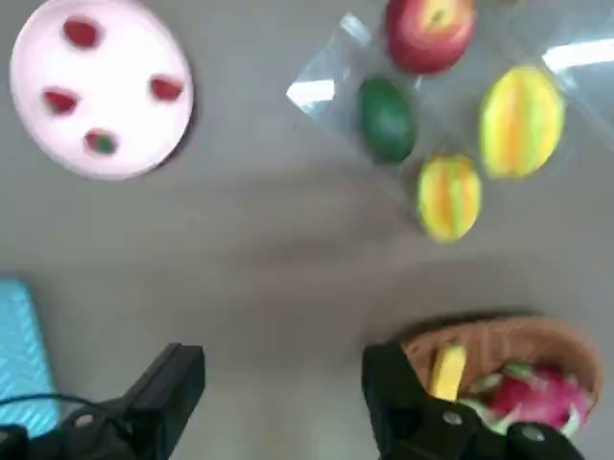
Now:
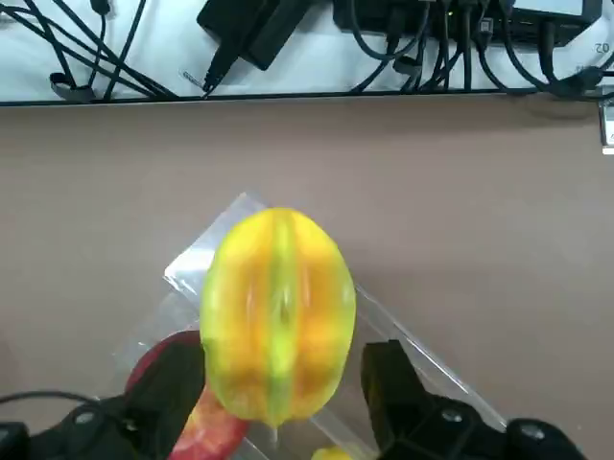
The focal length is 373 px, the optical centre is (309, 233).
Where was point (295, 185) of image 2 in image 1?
out of view
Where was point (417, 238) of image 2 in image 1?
out of view
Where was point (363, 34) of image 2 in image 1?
out of view
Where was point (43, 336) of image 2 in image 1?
[242, 44]
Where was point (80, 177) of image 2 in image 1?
out of view
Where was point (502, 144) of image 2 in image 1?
out of view
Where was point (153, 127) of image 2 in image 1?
out of view
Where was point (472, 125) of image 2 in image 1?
out of view
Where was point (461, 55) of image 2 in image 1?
out of view
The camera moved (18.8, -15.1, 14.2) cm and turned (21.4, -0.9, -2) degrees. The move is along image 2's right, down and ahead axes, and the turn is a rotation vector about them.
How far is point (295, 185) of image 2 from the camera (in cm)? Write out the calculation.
Same point in image 1: out of view, so can't triangulate
Estimated depth ≈ 37.4 cm
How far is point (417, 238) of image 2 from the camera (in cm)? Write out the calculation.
Same point in image 1: out of view, so can't triangulate
Estimated depth ≈ 37.6 cm
